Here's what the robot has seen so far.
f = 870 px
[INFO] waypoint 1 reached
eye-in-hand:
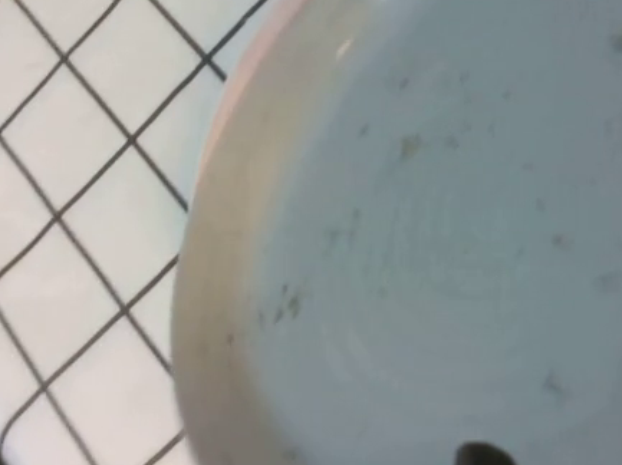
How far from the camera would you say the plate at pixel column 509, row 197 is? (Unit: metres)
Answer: 0.264 m
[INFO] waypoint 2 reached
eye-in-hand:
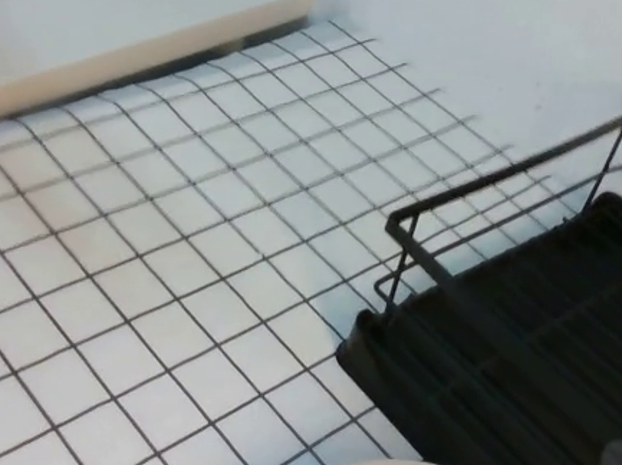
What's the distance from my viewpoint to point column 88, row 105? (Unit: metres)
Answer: 0.725 m
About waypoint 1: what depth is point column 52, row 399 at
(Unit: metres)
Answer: 0.351 m
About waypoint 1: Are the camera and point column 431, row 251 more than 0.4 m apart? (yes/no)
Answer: no
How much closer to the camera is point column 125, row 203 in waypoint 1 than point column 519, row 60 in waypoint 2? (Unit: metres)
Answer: 0.402 m
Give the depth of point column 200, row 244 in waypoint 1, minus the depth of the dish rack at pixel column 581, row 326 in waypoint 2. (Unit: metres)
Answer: -0.328 m
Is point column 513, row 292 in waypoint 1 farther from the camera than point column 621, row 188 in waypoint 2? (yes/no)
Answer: no
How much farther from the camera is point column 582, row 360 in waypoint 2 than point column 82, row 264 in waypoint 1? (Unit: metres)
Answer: 0.242 m
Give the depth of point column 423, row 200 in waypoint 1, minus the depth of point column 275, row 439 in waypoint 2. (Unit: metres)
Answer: -0.239 m
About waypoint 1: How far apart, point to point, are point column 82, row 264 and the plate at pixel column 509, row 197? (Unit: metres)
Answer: 0.180 m
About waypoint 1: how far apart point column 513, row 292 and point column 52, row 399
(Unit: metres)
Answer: 0.196 m
